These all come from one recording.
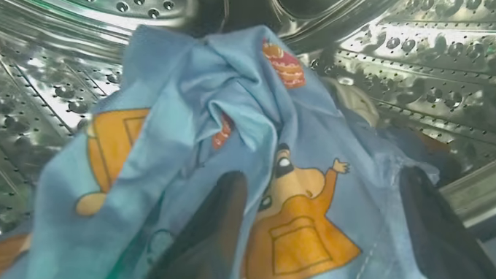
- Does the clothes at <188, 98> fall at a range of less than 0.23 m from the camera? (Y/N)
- Y
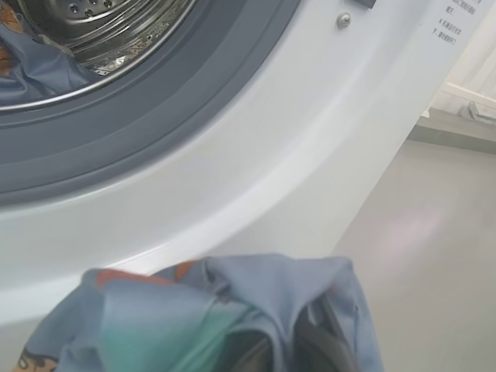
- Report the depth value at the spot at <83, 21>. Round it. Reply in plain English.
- The spot at <83, 21> sits 0.52 m from the camera.
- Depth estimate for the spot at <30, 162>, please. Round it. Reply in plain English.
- In camera coordinates, the spot at <30, 162> has a depth of 0.22 m.
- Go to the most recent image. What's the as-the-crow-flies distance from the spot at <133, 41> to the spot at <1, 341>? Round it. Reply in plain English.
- The real-world distance between the spot at <133, 41> and the spot at <1, 341> is approximately 0.41 m.
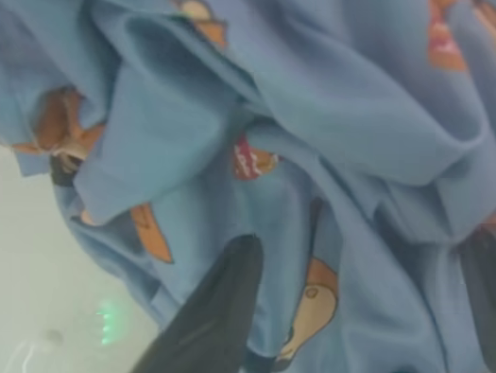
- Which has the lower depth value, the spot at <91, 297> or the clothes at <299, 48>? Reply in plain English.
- From the camera's viewpoint, the closer of the spot at <91, 297> and the clothes at <299, 48> is the clothes at <299, 48>.
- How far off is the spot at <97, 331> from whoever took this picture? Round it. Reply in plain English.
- The spot at <97, 331> appears at a camera distance of 0.18 m.
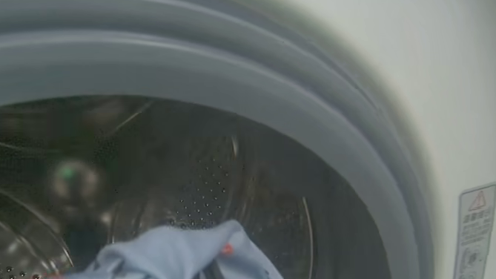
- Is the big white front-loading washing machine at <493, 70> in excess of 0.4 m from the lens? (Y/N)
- N
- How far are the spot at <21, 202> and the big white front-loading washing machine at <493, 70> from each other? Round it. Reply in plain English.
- The direct distance between the spot at <21, 202> and the big white front-loading washing machine at <493, 70> works out to 0.46 m.
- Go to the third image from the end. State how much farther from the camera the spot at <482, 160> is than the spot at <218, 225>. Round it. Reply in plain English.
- The depth offset of the spot at <482, 160> relative to the spot at <218, 225> is 1.44 m.
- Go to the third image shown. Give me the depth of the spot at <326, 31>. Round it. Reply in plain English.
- The image puts the spot at <326, 31> at a depth of 0.07 m.
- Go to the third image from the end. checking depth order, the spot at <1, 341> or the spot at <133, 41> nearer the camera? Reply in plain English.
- In the comparison between the spot at <1, 341> and the spot at <133, 41>, the closer to the camera is the spot at <1, 341>.
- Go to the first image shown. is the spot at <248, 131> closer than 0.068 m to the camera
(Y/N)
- N
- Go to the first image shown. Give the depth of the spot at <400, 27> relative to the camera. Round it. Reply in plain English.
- From where the picture was taken, the spot at <400, 27> is about 0.32 m away.
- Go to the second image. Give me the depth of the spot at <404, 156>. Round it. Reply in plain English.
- The depth of the spot at <404, 156> is 1.41 m.
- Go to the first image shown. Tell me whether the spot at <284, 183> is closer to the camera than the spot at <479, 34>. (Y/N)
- Y
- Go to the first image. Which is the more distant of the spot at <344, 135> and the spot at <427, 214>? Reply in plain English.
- Between the spot at <344, 135> and the spot at <427, 214>, the one lying at greater depth is the spot at <344, 135>.
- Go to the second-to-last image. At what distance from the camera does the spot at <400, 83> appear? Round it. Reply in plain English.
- The camera is separated from the spot at <400, 83> by 0.07 m.
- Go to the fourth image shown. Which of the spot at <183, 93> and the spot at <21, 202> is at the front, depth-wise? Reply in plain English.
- For the spot at <183, 93> versus the spot at <21, 202>, closer to the camera is the spot at <183, 93>.
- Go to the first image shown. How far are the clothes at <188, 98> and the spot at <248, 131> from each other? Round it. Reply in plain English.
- Between the clothes at <188, 98> and the spot at <248, 131>, the distance is 0.02 m.
